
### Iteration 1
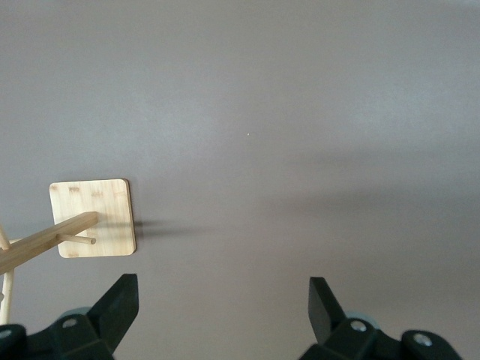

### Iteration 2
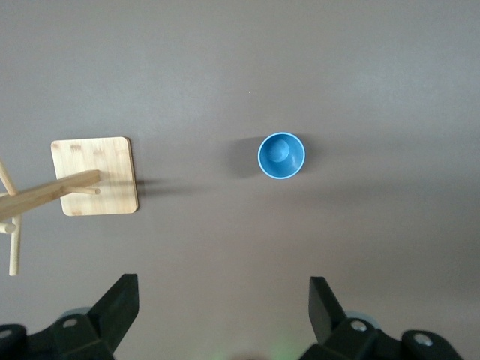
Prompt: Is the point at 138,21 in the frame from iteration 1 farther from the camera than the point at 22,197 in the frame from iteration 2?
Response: Yes

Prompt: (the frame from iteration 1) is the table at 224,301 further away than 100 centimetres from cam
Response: No

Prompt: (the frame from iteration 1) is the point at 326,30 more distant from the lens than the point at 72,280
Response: No

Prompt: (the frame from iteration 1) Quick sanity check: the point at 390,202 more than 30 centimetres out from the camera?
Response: Yes

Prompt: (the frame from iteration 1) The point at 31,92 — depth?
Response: Approx. 57.1 centimetres

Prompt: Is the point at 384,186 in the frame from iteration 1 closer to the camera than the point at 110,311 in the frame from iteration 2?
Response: No

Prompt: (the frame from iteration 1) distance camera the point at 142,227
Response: Approx. 60.5 centimetres

